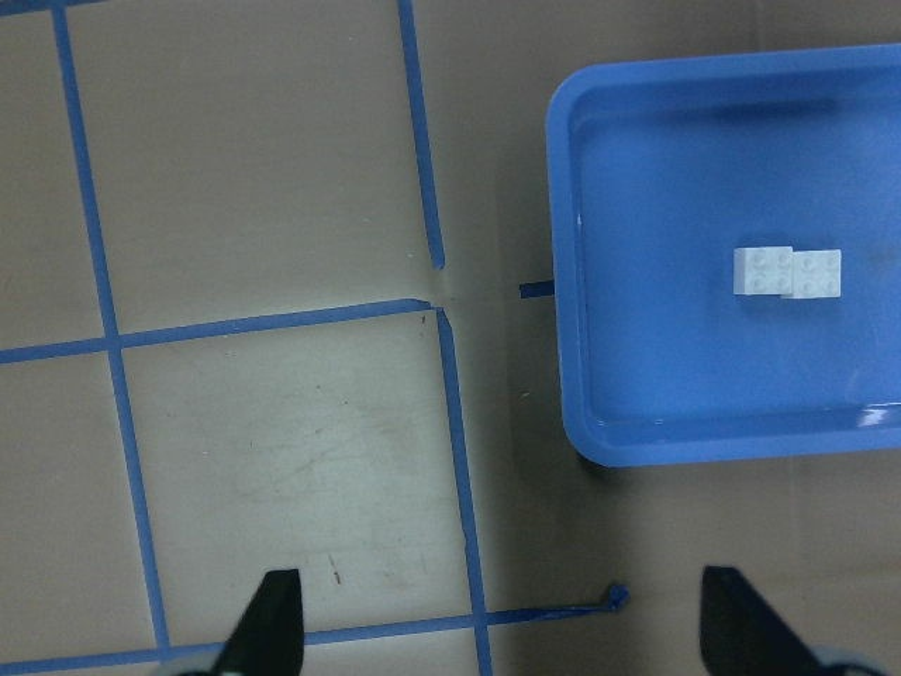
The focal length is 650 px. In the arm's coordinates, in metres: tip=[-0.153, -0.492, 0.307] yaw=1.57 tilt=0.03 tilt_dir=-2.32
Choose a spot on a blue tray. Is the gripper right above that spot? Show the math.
Blue tray: at (683, 161)
Where the gripper would land: (479, 381)
Error right in the image ≈ 0.142 m
Error up in the image ≈ 0.155 m
Image right, in the arm's axes = (cos(yaw), sin(yaw)) = (cos(1.57), sin(1.57)) = (0.001, 1.000)
Image up, in the arm's axes = (-sin(yaw), cos(yaw)) = (-1.000, 0.001)
Move = error right × image right + error up × image up = 0.142 × (0.001, 1.000) + 0.155 × (-1.000, 0.001) = (-0.155, 0.142) m
Target = tip + move = (-0.153, -0.492) + (-0.155, 0.142) = (-0.308, -0.350) m
Distance to move = √((-0.155)² + 0.142²) = 0.210 m
Lined up (within 0.02 m)? 0.210 ≥ 0.02, so no
